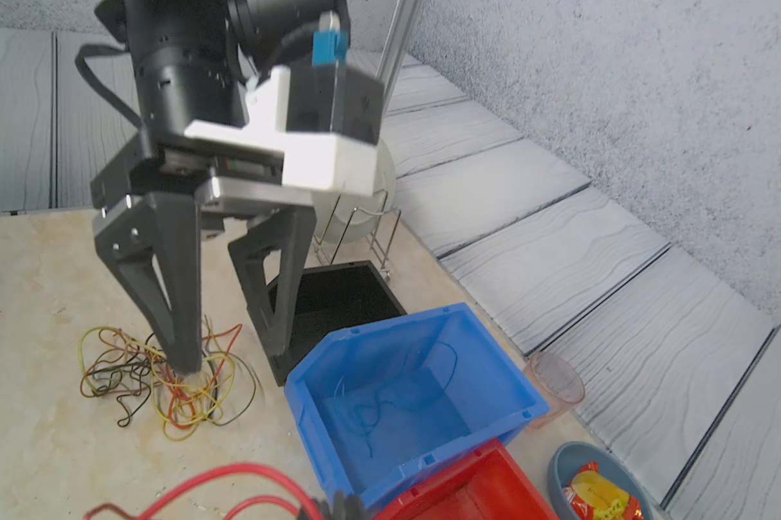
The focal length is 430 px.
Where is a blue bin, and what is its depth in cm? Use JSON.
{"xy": [406, 388], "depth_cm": 55.9}
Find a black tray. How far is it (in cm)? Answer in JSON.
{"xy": [346, 297], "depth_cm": 62.8}
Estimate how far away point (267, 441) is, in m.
0.472
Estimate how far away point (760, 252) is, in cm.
44.8
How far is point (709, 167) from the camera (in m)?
0.471
